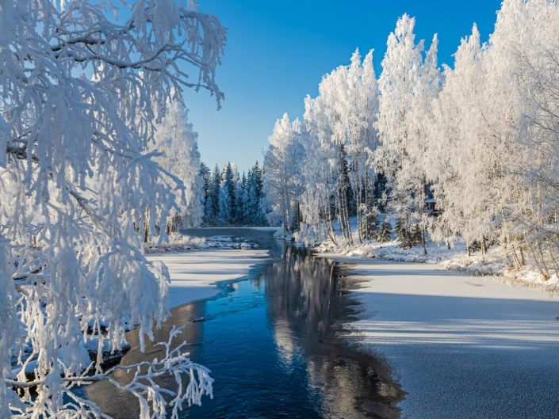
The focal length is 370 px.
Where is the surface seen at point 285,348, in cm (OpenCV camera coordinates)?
(11, 275, 722)

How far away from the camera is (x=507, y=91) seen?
41.7 feet

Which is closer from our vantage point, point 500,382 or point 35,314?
point 35,314

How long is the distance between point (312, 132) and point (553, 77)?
2172cm

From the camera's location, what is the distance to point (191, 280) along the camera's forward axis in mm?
14250

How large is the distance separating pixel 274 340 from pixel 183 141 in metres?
23.2

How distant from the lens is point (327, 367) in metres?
6.31

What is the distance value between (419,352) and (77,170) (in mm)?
6723

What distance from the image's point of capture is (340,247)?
26609 mm

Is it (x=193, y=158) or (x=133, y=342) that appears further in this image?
(x=193, y=158)

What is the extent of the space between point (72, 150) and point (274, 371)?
5.51m

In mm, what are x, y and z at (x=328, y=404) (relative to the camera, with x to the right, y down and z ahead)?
(681, 2702, 5074)

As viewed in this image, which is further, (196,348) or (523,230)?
(523,230)

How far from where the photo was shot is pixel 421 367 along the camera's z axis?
19.8ft

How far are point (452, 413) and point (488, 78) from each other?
13484mm

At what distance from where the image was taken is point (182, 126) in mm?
28609

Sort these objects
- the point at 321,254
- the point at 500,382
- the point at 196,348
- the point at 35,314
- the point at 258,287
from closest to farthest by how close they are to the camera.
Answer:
the point at 35,314
the point at 500,382
the point at 196,348
the point at 258,287
the point at 321,254

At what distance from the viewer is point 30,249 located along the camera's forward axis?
7.59 feet

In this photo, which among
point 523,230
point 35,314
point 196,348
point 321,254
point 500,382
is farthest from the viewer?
point 321,254

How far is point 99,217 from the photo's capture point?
218 centimetres

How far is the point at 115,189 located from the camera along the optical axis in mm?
2074

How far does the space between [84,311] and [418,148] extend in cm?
2006

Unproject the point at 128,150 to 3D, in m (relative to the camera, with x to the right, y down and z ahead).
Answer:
(-0.83, -0.33, 2.03)
